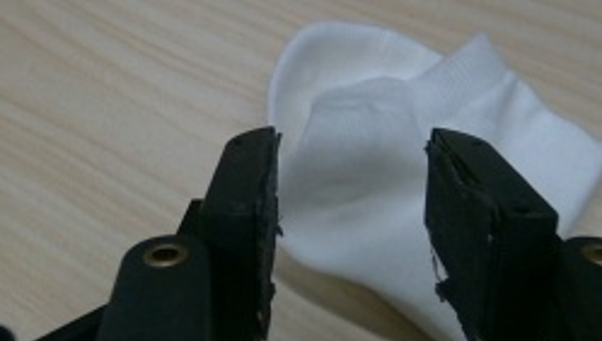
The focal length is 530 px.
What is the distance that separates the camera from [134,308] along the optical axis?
6.2cm

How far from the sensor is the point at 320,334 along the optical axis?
0.481 ft

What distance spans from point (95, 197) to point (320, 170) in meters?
0.074

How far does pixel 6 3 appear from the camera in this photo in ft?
0.664

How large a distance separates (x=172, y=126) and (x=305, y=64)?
1.97 inches

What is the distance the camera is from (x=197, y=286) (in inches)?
2.58

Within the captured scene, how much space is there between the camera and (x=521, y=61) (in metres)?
0.188

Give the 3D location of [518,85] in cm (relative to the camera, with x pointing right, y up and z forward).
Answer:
(6.8, 2.7, 16.2)

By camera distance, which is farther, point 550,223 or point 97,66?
point 97,66

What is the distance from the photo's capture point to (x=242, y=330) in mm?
79

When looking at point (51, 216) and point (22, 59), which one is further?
point (22, 59)

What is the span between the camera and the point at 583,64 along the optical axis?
0.187 meters

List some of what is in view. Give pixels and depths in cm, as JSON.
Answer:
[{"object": "crumpled sock", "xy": [407, 168], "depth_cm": 14.5}]

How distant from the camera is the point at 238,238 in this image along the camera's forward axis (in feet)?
0.243

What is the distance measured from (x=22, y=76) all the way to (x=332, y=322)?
13.7 cm

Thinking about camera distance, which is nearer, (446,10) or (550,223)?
(550,223)

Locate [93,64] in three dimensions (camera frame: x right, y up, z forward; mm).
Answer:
(-75, 39, 188)
